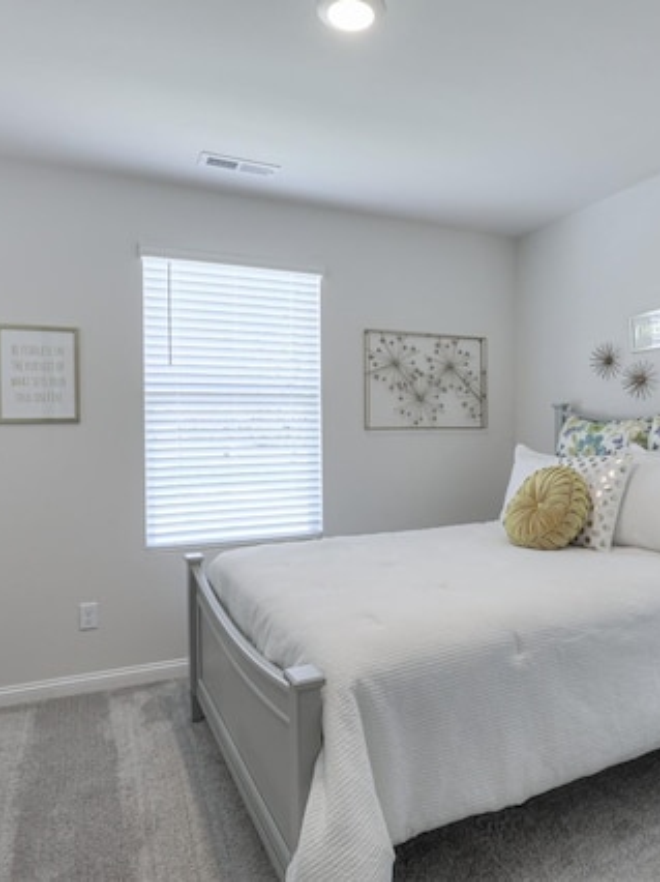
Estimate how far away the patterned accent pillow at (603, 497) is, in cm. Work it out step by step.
Edges: (597, 455), (597, 550)
True span ~ 37.0 cm
Span in pixels = 550 - 455 = 95 px
Focal length ~ 620 px
Depth = focal length * true span / span in pixels = 620 * 37.0 / 95 = 241.5 cm
